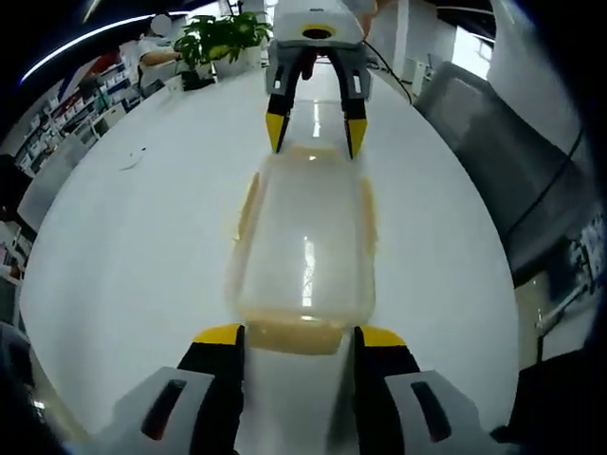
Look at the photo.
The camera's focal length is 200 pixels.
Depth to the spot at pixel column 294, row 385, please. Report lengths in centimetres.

The camera is 10.9 centimetres from the spot at pixel column 294, row 385.

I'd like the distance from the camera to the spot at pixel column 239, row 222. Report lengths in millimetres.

Around 178 millimetres.

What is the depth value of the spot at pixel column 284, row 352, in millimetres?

The camera is 122 millimetres from the spot at pixel column 284, row 352.

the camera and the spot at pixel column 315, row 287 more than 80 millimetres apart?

yes

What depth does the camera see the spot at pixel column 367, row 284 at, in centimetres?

The spot at pixel column 367, row 284 sits about 14.3 centimetres away.

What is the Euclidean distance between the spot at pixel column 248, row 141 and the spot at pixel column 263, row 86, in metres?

Estimated: 0.306 metres.

